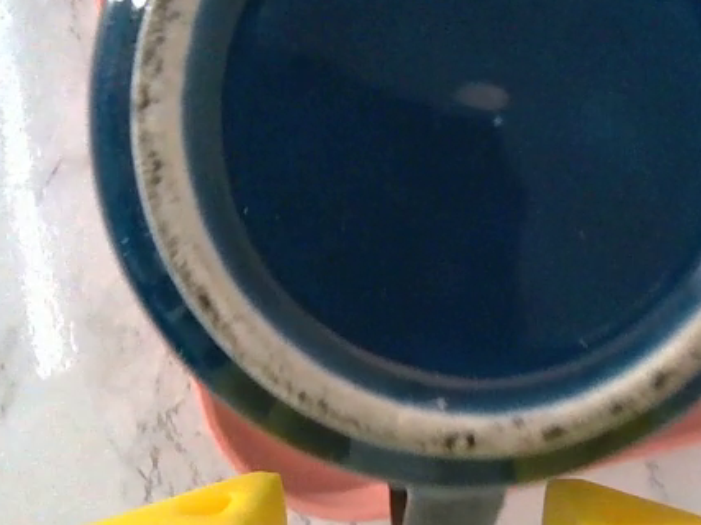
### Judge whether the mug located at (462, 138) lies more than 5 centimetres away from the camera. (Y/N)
Y

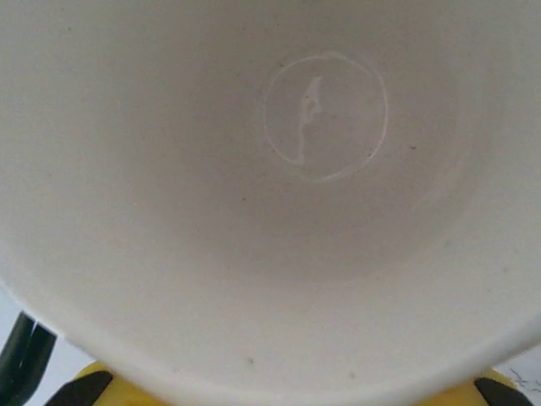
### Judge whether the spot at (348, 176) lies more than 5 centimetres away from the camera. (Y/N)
Y

